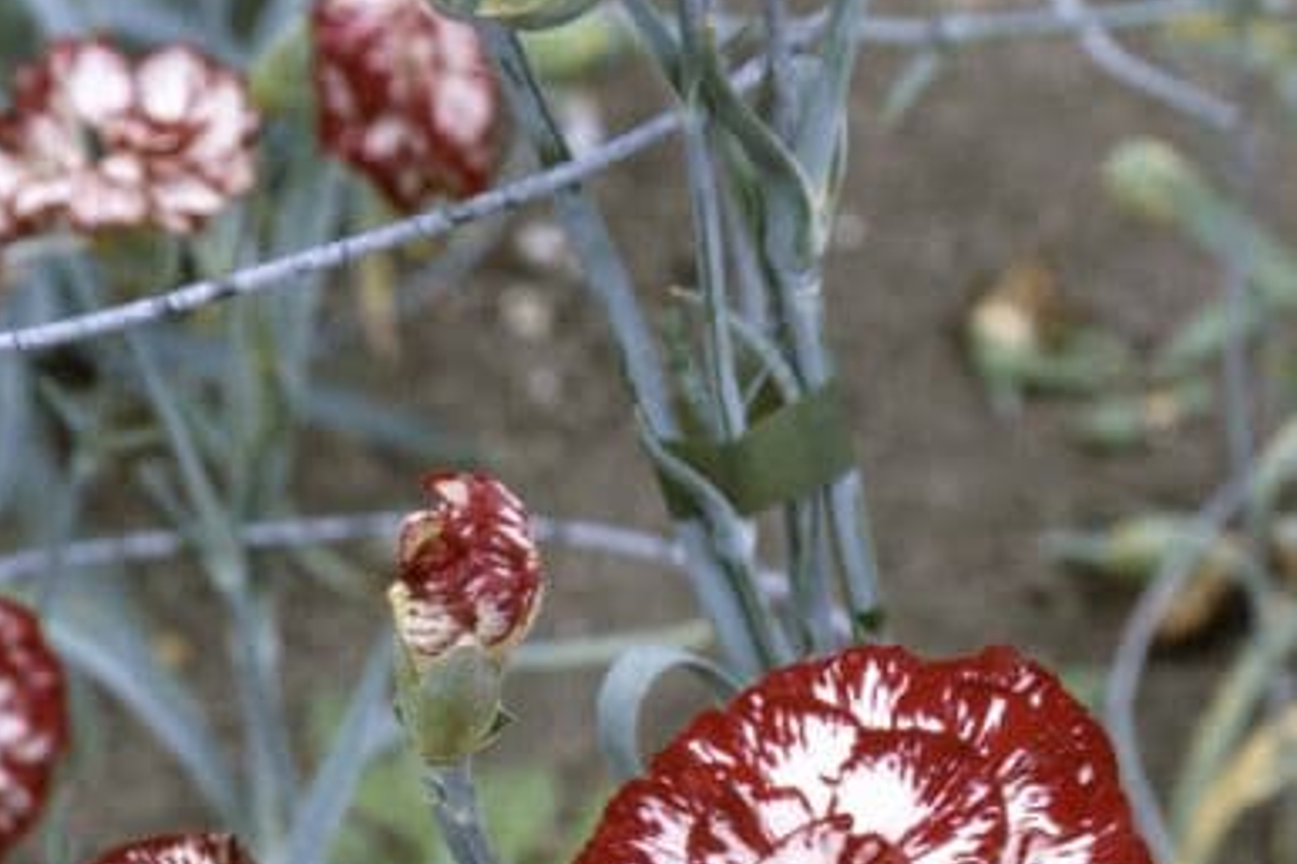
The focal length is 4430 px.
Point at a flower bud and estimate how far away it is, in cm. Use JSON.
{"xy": [462, 610], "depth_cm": 40.6}
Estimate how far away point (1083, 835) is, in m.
0.401
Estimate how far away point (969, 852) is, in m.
0.398
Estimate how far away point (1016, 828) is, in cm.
40.2
